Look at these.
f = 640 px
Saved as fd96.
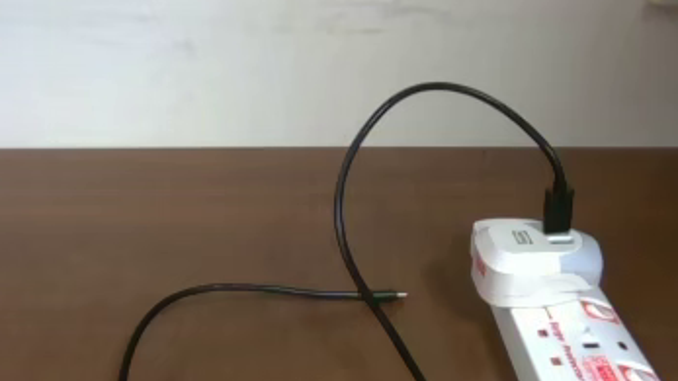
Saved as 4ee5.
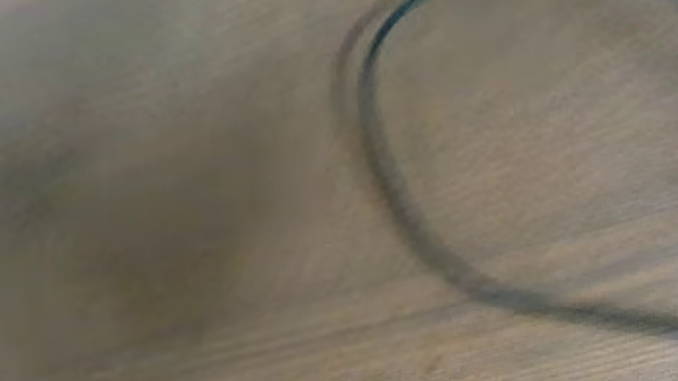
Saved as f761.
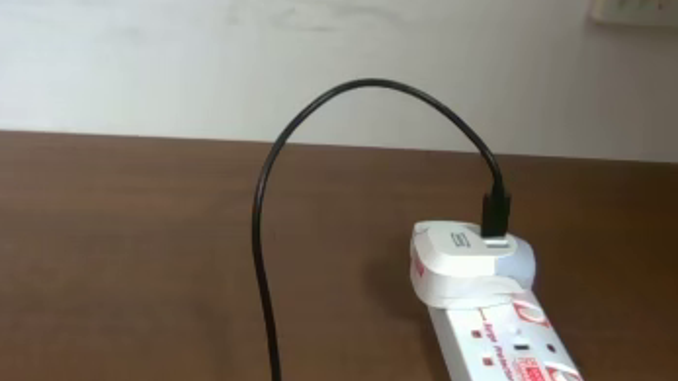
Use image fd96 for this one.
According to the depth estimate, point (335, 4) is 57 centimeters from the camera.
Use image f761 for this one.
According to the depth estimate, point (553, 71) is 63 centimeters from the camera.
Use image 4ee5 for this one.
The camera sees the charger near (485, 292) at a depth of 28 centimeters.
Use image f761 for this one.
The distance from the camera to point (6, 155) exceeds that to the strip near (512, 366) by 22 centimeters.
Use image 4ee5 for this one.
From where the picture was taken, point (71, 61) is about 37 centimeters away.
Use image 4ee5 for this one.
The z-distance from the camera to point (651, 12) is 29 centimeters.
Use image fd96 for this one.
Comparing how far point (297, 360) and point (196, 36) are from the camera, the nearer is point (297, 360).
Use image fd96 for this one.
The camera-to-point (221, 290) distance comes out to 42 centimeters.
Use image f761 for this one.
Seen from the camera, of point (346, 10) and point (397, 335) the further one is point (346, 10).
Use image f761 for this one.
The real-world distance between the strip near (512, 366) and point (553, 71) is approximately 38 centimeters.
